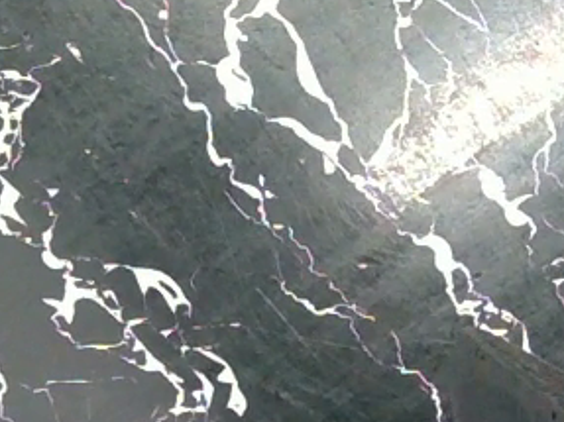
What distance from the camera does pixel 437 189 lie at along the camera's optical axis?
1.149 feet

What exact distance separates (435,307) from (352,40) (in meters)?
0.12

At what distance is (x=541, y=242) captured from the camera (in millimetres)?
358

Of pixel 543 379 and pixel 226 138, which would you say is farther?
pixel 226 138

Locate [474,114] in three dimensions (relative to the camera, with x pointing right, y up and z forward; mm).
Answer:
(75, 38, 345)

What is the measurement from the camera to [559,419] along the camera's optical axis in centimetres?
10.6

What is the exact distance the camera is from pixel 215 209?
346mm

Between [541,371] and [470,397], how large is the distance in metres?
0.02

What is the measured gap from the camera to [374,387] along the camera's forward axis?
36.7 centimetres

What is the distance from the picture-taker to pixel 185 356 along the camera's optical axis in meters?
0.36

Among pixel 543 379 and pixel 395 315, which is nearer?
pixel 543 379

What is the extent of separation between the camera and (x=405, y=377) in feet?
1.20

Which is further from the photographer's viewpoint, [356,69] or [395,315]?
[395,315]

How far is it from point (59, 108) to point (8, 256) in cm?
6.5

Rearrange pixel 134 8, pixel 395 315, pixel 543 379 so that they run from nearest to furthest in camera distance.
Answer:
pixel 543 379 → pixel 134 8 → pixel 395 315

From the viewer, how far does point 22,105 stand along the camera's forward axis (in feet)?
1.09

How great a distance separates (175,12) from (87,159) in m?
0.07

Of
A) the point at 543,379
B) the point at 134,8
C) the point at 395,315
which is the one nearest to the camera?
the point at 543,379

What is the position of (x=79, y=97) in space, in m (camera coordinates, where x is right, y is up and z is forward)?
(-0.080, 0.045, 0.333)

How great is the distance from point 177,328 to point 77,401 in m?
0.06

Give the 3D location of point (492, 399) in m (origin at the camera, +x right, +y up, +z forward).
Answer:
(0.031, -0.028, 0.130)

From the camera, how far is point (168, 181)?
0.34 metres

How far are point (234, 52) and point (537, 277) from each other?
0.510 feet
